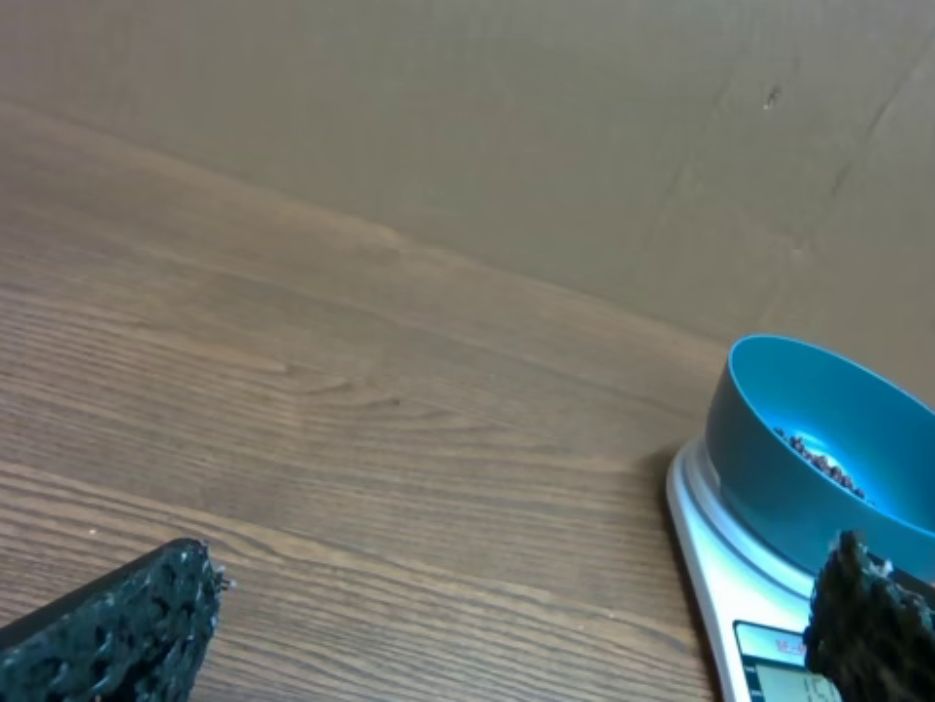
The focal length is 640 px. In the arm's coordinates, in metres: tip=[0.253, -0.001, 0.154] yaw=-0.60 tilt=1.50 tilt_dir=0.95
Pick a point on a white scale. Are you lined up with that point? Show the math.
White scale: pixel (750, 585)
Spot straight below the gripper: below the picture
Offset right in the picture ≈ 0.176 m
Offset up in the picture ≈ 0.157 m
Picture right, in the arm's axes = (cos(yaw), sin(yaw)) = (cos(-0.60), sin(-0.60)) = (0.825, -0.565)
Picture up, in the arm's axes = (-sin(yaw), cos(yaw)) = (0.565, 0.825)
Move = offset right × picture right + offset up × picture up = 0.176 × (0.825, -0.565) + 0.157 × (0.565, 0.825) = (0.234, 0.030) m
Target = tip + move = (0.253, -0.001) + (0.234, 0.030) = (0.487, 0.029) m
Distance to move = √(0.234² + 0.030²) = 0.236 m
Lined up (within 0.02 m)? 0.236 ≥ 0.02, so no
